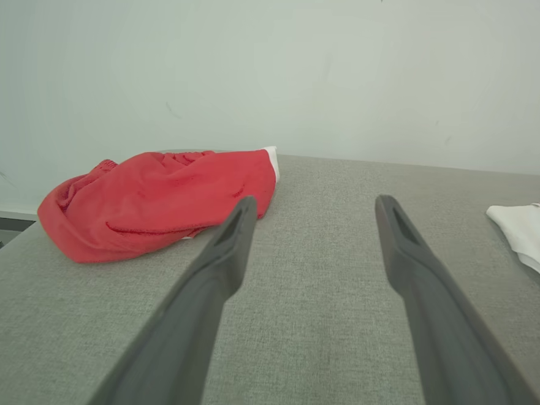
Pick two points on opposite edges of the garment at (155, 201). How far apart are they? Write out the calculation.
Real size ≈ 22.5 cm
Edge pixels: (41, 223), (277, 179)
Size in the image = sqrt((277 - 41)^2 + (223 - 179)^2) = 240 px
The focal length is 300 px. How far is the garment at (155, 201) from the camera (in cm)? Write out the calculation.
Depth = focal length * real size / size in the image = 300 * 22.5 / 240 = 28.1 cm
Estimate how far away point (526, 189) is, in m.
0.426
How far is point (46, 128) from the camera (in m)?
0.640
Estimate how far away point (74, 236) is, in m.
0.242
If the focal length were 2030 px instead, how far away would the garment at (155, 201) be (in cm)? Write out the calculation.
Depth = focal length * real size / size in the image = 2030 * 22.5 / 240 = 190.3 cm
